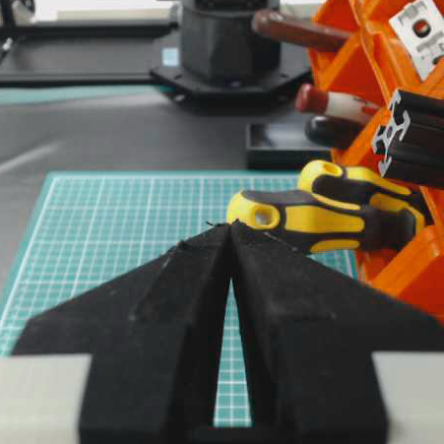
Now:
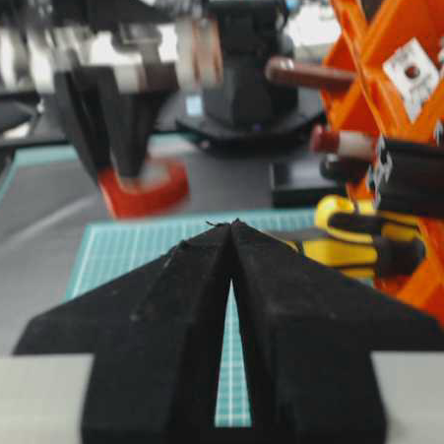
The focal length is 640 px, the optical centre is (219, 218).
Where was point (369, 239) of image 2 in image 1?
[357, 208]
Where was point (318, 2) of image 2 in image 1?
out of view
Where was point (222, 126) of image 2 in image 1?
[198, 80]
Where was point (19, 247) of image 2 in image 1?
out of view
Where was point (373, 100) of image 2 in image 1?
[375, 57]
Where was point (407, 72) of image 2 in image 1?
[415, 29]
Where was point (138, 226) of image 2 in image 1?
[103, 178]
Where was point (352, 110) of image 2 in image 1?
[344, 70]
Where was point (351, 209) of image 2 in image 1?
[340, 174]
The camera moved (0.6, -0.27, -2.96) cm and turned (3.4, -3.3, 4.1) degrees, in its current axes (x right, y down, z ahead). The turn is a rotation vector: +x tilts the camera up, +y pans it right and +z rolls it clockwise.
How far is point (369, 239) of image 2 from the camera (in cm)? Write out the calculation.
In image 1: (357, 208)
Lens distortion: small
Without the rotation = (357, 208) rotated by (-3.4, 3.3, -4.1) degrees = (396, 235)
Shift in x = 396 - 369 = 27 px
Pixels from centre = 396 - 219 = 177 px
Depth = (focal length × move right - pixels from centre × move ahead) / shift = (640 × 0.6 - 177 × (-2.96)) / 27 = (384 - (-523.92)) / 27 = 907.92 / 27 = 33.6 cm
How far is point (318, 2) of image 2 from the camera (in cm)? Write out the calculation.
In image 1: out of view, so can't triangulate
Estimated depth ≈ 123.7 cm
